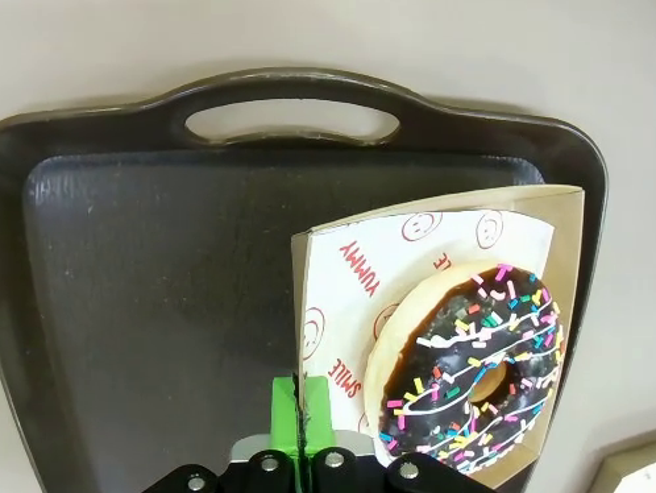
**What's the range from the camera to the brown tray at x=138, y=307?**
210 mm

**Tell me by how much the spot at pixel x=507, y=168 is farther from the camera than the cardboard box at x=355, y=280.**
61 mm

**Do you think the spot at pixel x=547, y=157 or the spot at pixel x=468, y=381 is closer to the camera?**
the spot at pixel x=468, y=381

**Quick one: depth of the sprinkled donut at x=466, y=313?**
156 mm

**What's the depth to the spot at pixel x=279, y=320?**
219 mm

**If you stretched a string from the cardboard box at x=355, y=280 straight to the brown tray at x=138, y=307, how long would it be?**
116 mm

